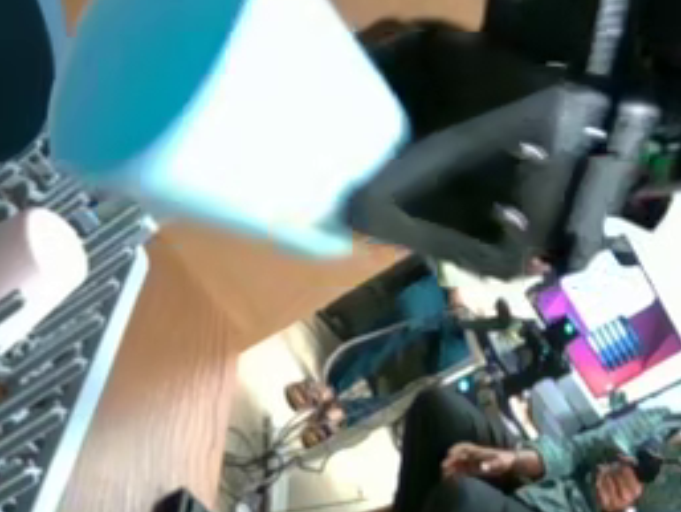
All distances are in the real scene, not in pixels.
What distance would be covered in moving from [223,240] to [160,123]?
2.665ft

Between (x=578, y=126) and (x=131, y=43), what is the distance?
0.129m

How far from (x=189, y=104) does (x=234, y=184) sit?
0.082 ft

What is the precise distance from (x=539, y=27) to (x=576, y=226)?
0.224ft

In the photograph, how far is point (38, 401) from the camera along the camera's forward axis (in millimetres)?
560

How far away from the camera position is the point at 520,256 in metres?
0.271

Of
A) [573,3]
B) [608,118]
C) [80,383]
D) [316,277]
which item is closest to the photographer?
[608,118]

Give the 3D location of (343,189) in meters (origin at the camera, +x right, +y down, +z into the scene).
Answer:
(0.000, -0.017, 0.230)

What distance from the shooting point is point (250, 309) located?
1.050 metres

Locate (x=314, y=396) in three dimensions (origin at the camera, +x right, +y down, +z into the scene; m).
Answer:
(-0.098, 0.497, 3.006)

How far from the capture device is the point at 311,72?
8.15 inches

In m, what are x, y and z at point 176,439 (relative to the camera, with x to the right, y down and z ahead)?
(-0.150, 0.167, 0.765)

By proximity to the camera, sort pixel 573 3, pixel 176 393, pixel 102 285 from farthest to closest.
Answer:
pixel 176 393 > pixel 102 285 > pixel 573 3

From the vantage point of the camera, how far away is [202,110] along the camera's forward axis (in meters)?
0.191

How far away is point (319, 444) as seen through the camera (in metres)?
2.789

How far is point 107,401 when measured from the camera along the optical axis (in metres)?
0.693

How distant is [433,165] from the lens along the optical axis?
0.246 metres

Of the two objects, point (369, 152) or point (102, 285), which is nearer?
point (369, 152)

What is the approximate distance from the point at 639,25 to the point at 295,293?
2.413 feet

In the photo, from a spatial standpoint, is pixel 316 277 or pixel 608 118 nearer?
pixel 608 118

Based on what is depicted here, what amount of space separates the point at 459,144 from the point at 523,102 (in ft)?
0.084

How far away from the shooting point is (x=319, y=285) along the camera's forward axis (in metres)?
1.036

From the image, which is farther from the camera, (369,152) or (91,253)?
(91,253)
